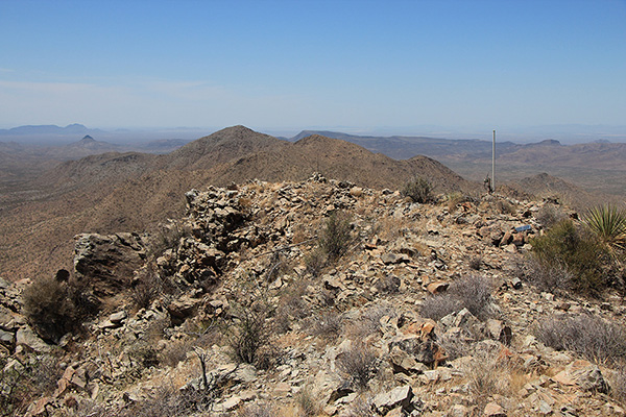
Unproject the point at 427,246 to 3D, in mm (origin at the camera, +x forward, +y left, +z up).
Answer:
(7395, -2505, -835)

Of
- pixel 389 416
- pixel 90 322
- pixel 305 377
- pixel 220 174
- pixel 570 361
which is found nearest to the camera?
pixel 389 416

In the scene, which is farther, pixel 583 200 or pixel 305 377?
pixel 583 200

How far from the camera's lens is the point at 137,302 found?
35.5ft

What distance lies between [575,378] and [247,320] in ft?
13.4

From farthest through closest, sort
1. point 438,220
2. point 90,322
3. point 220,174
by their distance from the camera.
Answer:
point 220,174 → point 90,322 → point 438,220

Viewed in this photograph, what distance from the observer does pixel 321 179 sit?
13867 millimetres

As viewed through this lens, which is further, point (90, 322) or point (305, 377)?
point (90, 322)

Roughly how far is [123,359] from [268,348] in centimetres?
428

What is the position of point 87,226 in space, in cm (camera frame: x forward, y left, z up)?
(3556, 2382, -193)

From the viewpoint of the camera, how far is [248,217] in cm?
1176

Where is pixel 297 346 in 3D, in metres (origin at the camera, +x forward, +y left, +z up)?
(5.49, 0.25, -2.25)

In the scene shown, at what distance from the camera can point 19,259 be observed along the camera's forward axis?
31609mm

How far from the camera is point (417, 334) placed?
4281mm

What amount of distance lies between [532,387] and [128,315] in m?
10.6

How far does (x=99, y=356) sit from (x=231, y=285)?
3.56m

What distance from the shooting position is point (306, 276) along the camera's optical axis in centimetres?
815

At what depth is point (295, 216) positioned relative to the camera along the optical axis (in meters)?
11.1

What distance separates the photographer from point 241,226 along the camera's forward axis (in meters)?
11.4

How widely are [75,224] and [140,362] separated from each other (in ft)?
124

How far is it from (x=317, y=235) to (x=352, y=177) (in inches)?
1133

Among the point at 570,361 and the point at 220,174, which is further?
the point at 220,174

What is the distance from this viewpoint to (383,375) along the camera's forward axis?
3.94 metres
